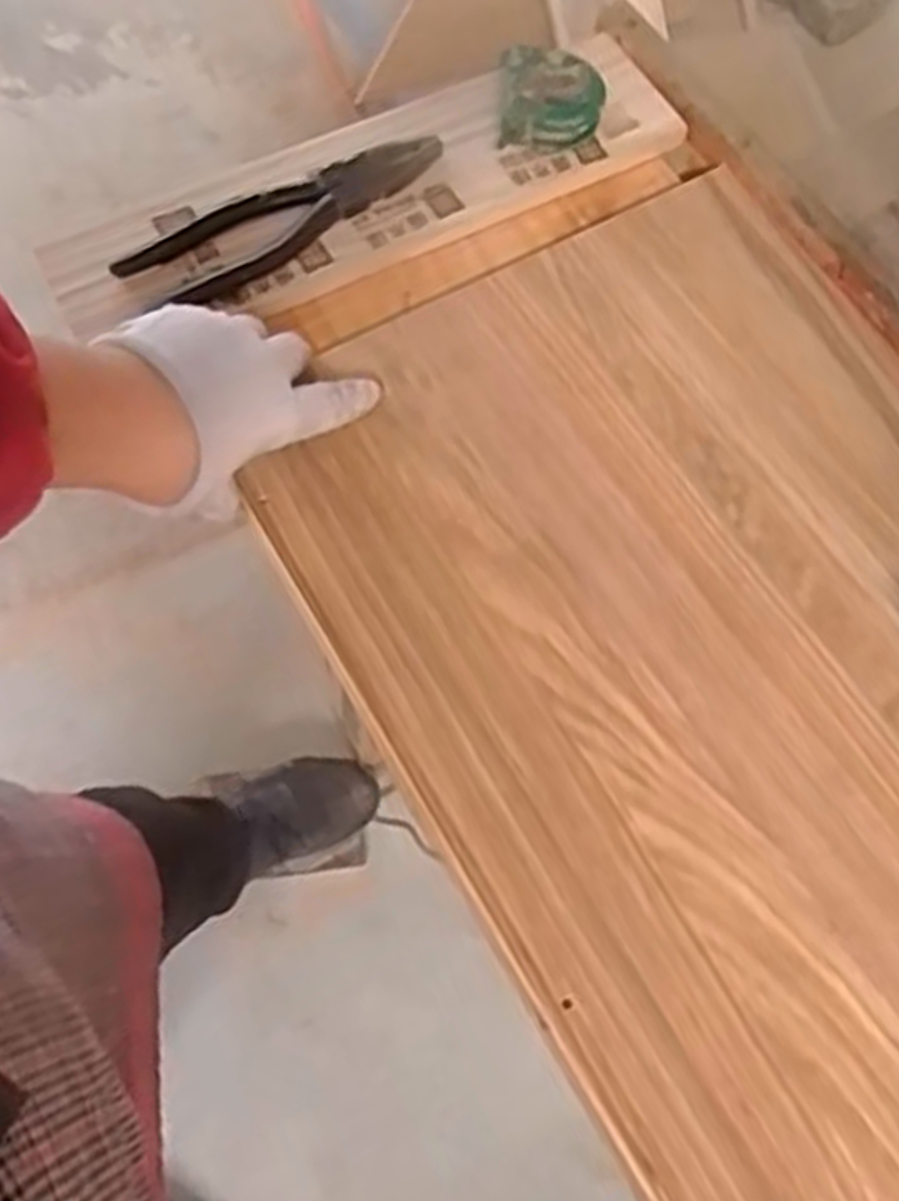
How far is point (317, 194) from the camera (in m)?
0.620
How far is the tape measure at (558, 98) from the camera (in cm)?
64.9
